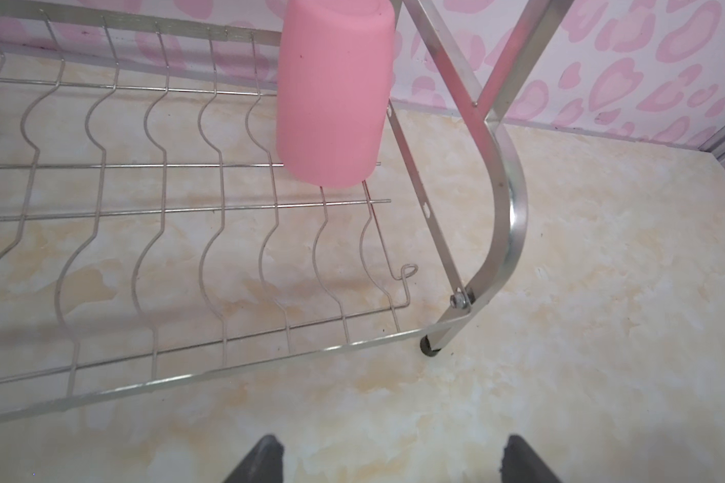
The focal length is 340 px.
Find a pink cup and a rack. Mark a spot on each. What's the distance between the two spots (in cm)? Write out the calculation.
Pink cup: pixel (338, 25), depth: about 19.2 cm
Rack: pixel (38, 354), depth: about 20.5 cm
Offset in the image plane: about 25.3 cm
Depth offset = 20.5 - 19.2 = 1.3 cm
Total distance = sqrt(offset in the image plane^2 + depth offset^2) = sqrt(25.3^2 + 1.3^2) = 25.3 cm
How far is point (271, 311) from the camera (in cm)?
25.5
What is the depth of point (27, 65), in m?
0.305
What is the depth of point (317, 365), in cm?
24.5
